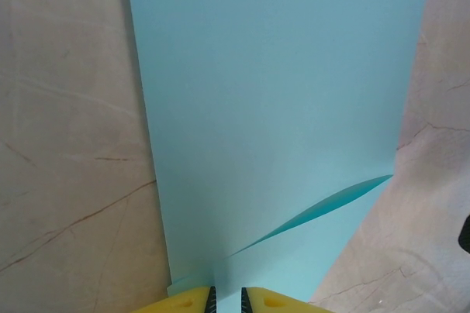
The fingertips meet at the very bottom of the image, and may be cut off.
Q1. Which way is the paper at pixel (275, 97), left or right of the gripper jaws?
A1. Going by the photo, right.

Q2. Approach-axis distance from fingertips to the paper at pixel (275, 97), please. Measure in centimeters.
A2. Something like 1.6 cm.

